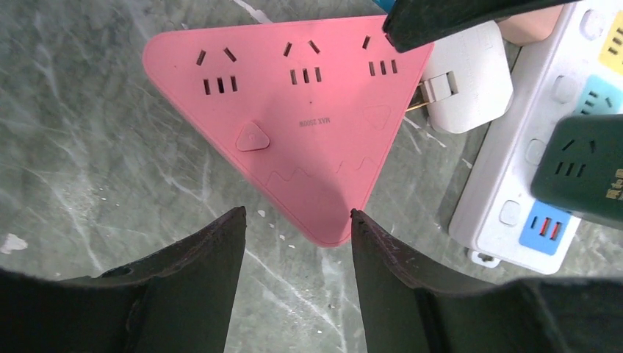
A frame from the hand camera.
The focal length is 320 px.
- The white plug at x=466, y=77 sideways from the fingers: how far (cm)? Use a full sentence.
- The off-center distance of the white plug at x=466, y=77 from the gripper centerline is 10.3cm right.
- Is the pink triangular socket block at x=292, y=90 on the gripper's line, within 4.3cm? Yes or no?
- Yes
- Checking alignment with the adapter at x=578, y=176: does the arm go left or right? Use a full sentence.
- Relative to the gripper, the adapter at x=578, y=176 is on the right.
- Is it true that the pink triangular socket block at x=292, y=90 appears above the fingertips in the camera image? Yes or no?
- Yes.
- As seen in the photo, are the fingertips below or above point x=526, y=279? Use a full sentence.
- In the photo, the fingertips are above point x=526, y=279.
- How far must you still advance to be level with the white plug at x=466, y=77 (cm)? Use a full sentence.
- Only counting the approach direction, the white plug at x=466, y=77 is forward of the fingertip plane by 9.4cm.
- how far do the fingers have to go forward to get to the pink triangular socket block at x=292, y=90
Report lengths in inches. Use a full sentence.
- Counting only the direction the gripper points, the pink triangular socket block at x=292, y=90 is ahead of the jaw tips by 2.1in.
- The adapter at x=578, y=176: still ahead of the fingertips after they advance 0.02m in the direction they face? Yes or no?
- Yes
